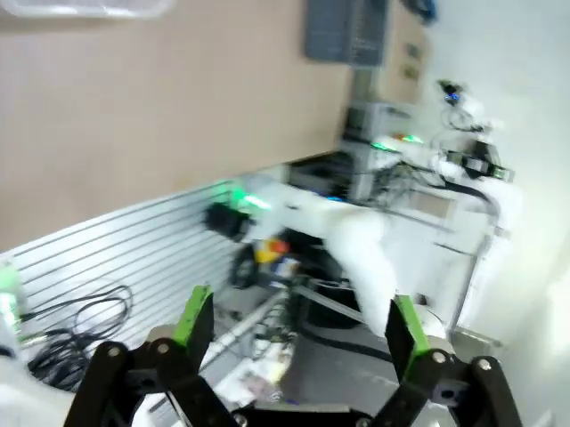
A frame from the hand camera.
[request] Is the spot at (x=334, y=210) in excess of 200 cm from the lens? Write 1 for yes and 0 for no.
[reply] 0
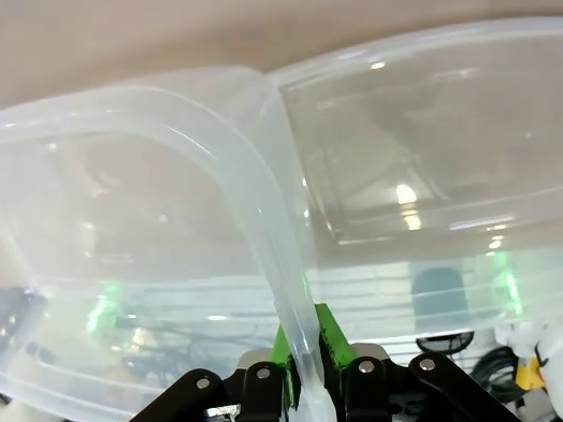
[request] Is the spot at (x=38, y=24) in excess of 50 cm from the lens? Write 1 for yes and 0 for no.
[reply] 0
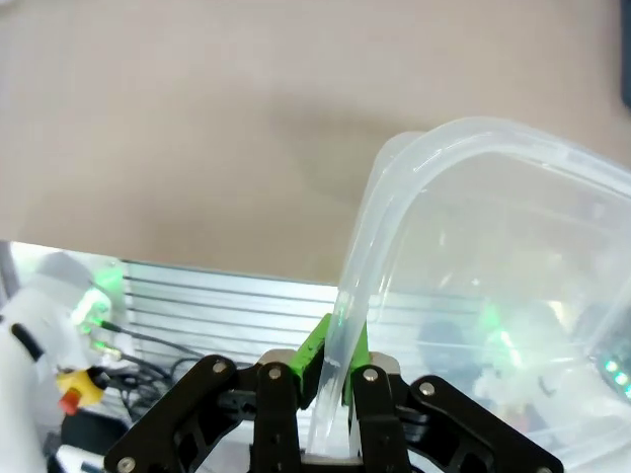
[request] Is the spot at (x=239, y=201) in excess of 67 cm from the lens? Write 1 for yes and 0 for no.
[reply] 0
